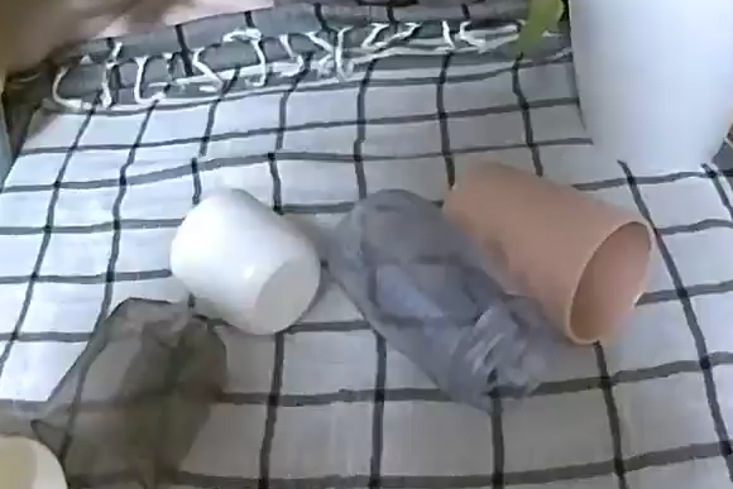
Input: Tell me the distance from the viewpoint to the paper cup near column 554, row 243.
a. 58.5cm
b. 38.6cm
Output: b.
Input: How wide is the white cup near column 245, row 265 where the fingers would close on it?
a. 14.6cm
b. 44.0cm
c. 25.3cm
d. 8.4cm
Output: d.
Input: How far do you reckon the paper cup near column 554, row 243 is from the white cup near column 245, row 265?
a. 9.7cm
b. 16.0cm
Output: b.
